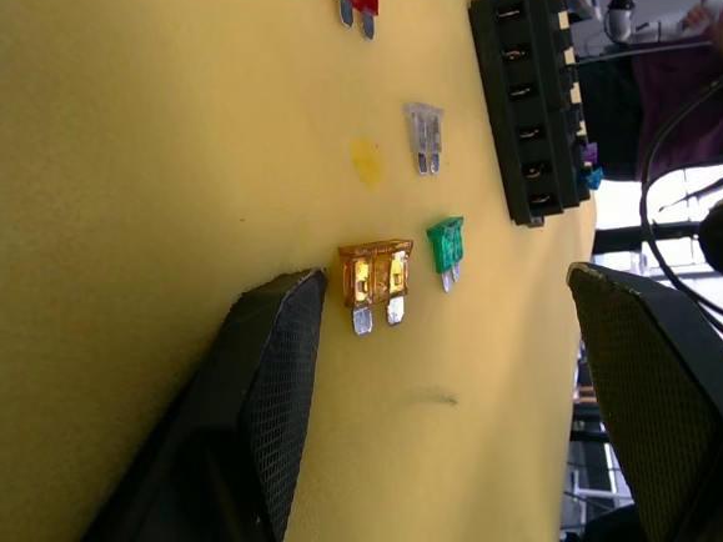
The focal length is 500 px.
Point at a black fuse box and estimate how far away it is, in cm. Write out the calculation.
Position in the image: (520, 39)
Edges: (487, 104), (572, 88)
Size in the image = sqrt((572 - 487)^2 + (104 - 88)^2) = 86 px
Actual size: about 3.7 cm
Depth = focal length * actual size / size in the image = 500 * 3.7 / 86 = 21.5 cm
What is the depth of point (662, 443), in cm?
6.4
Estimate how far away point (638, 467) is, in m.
0.07
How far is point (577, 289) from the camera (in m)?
0.10
